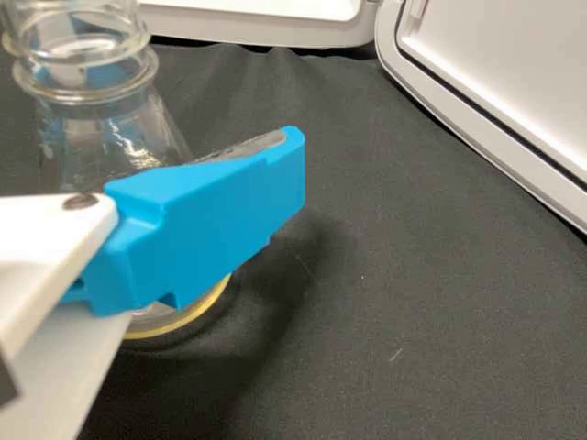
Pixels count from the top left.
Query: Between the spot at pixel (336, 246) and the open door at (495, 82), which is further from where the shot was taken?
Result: Looks like the open door at (495, 82).
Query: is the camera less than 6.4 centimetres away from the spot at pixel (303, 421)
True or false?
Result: false
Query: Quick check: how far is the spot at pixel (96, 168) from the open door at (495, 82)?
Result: About 23.7 centimetres, straight-line.
